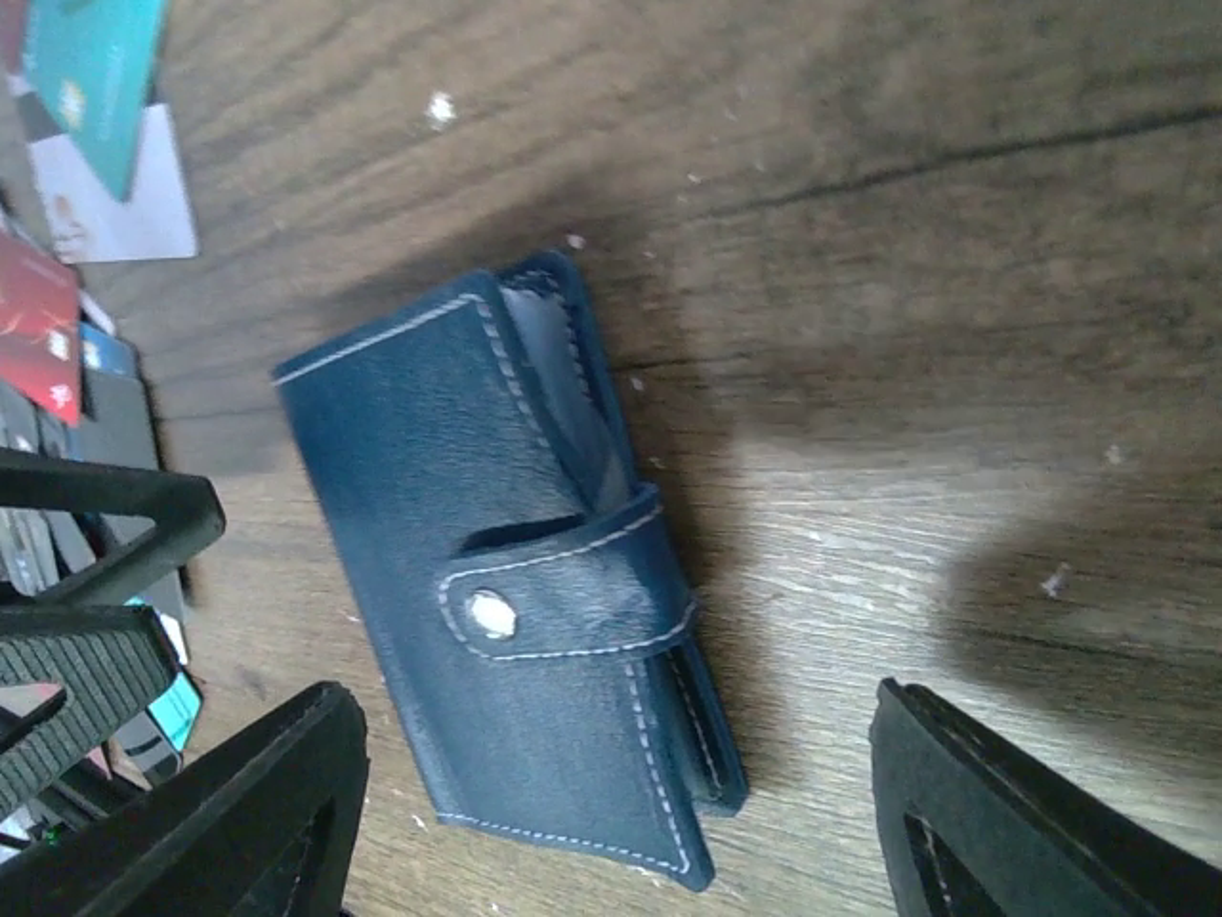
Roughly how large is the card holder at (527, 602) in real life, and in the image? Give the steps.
Real size ≈ 10.1 cm
Edge pixels: (417, 301), (619, 860)
Size in the image = √((619 - 417)² + (860 - 301)²) = 594 px
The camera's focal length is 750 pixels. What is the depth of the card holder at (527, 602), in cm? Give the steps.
Distance = focal length · real size / size in the image = 750 · 10.1 / 594 = 12.8 cm
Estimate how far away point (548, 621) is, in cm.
11.7
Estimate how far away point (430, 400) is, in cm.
11.8
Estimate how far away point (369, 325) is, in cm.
12.2
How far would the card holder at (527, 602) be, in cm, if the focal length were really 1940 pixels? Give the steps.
Distance = focal length · real size / size in the image = 1940 · 10.1 / 594 = 33.0 cm
